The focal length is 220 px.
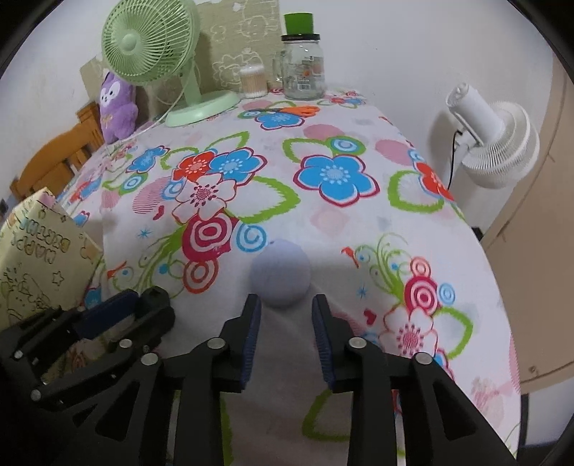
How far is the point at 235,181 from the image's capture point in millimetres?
209

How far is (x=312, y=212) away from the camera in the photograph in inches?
6.88

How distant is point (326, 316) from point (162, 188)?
0.741ft

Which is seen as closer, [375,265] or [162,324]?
[162,324]

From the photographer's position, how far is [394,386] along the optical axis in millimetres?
62

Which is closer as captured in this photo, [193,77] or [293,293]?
[293,293]

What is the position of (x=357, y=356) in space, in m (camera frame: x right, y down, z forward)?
(0.026, 0.040, 0.069)

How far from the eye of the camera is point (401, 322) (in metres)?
0.116

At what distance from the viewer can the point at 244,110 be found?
34.8 centimetres

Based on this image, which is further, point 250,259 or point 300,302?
point 250,259

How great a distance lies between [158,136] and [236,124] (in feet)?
0.575

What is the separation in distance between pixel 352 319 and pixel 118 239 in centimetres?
22.6

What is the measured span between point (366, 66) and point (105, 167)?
63.7 cm

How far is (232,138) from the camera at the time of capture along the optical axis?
27.4 cm

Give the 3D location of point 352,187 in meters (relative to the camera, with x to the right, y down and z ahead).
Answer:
(0.062, -0.053, 0.190)

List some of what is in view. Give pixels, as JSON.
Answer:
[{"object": "beige cabinet", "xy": [530, 286]}]

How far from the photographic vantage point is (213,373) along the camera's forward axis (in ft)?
0.212

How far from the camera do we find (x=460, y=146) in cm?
38.7
